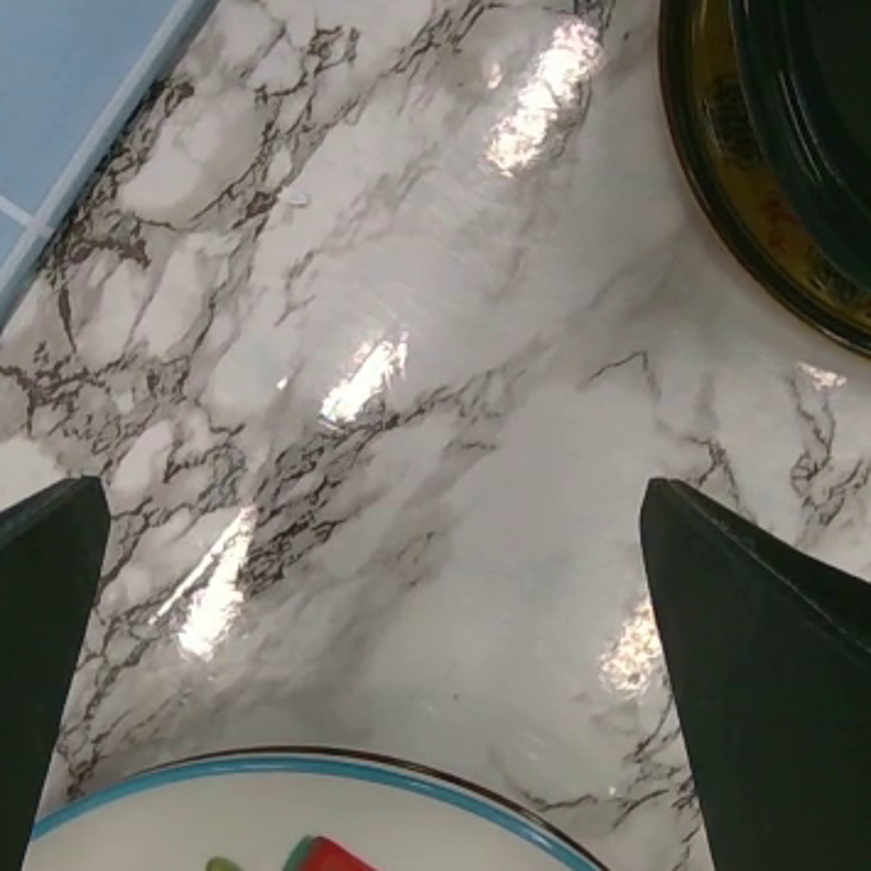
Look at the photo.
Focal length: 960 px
If you want to line up with the plate at (261, 855), is it a left or a right move? Left for the plate at (261, 855).
